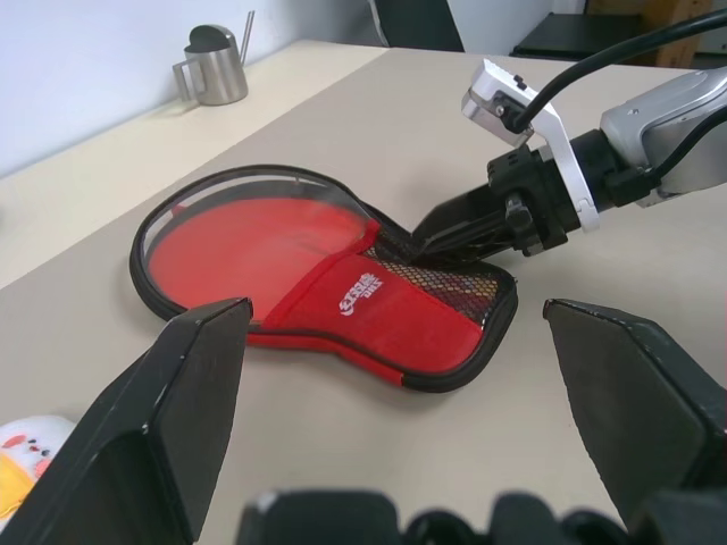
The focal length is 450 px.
(1) The surface at (367, 526) vs the surface at (209, 358), which is nearer the lens? Tell me briefly.
Solution: Looks like the surface at (367, 526).
(2) The surface at (27, 443) vs the surface at (151, 269), which is nearer the lens? Tell me briefly.
Solution: Looks like the surface at (27, 443).
(3) The surface at (658, 162) vs the surface at (693, 405), which is nearer the lens? Tell me briefly.
Solution: Looks like the surface at (693, 405).
